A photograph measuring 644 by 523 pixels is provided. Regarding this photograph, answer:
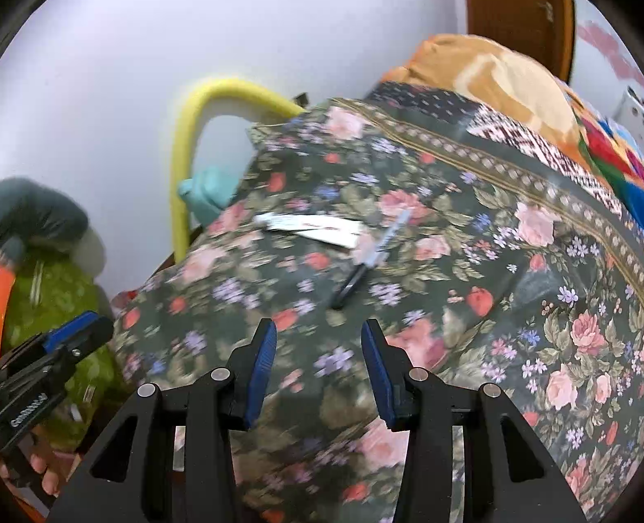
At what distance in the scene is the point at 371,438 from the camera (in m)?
0.163

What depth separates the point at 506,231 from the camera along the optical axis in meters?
0.214

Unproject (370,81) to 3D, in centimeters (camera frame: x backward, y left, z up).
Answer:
(-110.3, -27.0, 98.2)

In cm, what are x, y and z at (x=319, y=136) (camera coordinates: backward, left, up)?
(-30.2, 0.3, 16.3)

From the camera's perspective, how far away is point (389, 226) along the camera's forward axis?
249mm

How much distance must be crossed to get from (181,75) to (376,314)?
2.745ft

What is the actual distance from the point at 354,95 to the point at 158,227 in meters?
1.105

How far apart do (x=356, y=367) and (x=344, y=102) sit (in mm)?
328

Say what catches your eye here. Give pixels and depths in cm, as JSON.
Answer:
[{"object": "pen", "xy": [367, 260], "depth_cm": 23.9}, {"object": "tube", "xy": [311, 228], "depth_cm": 24.0}, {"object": "bedspread", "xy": [446, 280], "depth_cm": 18.9}]

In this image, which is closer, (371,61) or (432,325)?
(432,325)

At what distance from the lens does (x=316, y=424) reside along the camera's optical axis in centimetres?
14.7

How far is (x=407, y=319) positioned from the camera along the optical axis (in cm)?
18.1

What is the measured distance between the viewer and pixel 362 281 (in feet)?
0.741

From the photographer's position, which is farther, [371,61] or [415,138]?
[371,61]

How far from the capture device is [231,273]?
22.8cm

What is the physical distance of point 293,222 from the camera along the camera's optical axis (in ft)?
0.798

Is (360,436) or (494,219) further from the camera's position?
(494,219)

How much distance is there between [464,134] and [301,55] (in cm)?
86.5
